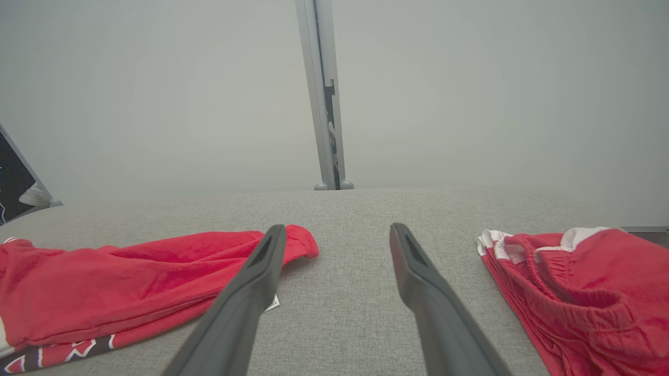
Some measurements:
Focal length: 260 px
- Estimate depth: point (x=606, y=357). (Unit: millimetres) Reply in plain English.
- About 150 mm.
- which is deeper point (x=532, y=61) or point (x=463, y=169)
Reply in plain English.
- Farther: point (x=463, y=169)
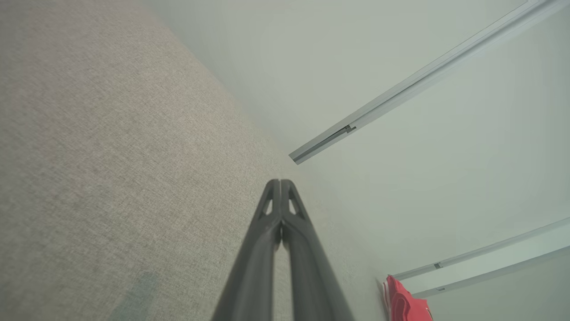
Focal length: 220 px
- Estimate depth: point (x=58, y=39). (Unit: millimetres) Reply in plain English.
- About 178 mm.
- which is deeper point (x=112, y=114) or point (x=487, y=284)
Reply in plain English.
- Farther: point (x=487, y=284)
